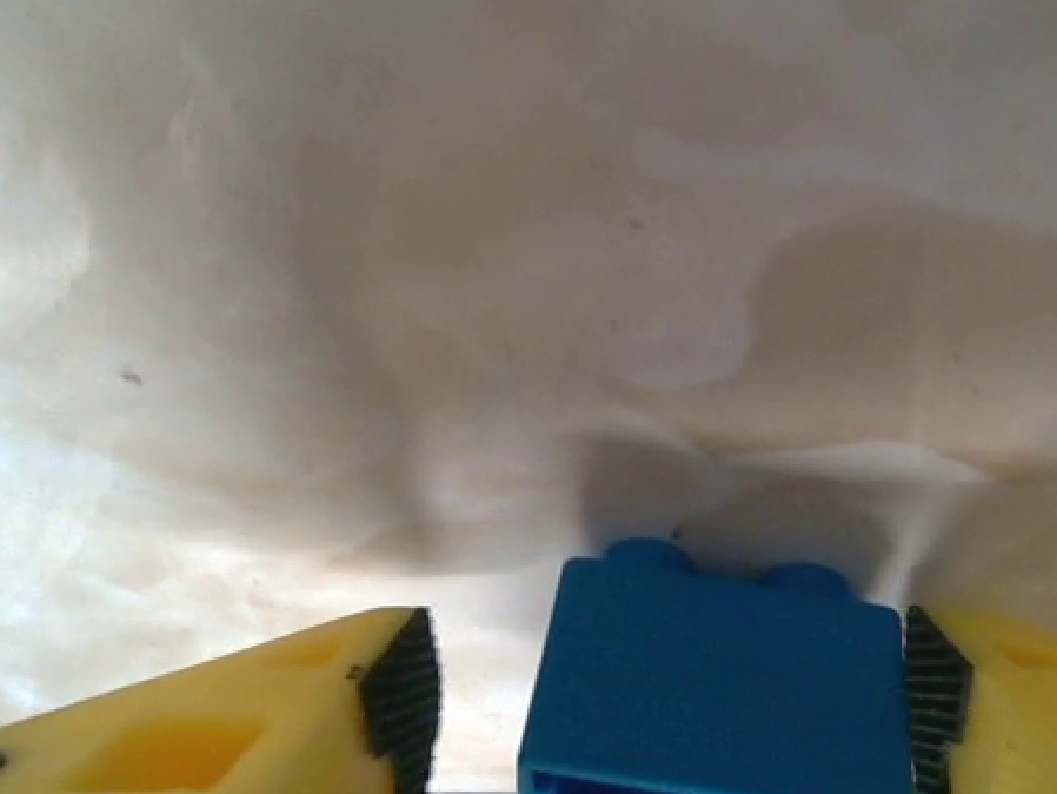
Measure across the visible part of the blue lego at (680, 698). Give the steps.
True span ~ 3.1 cm
Endpoints: (533, 698), (907, 698)
Span in pixels = 907 - 533 = 374 px
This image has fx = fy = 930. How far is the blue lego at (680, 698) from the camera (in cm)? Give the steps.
Depth = focal length * true span / span in pixels = 930 * 3.1 / 374 = 7.7 cm
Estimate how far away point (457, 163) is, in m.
0.07
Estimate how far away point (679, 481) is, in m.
0.09
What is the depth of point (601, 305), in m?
0.07
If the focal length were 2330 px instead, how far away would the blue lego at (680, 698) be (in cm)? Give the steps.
Depth = focal length * true span / span in pixels = 2330 * 3.1 / 374 = 19.3 cm
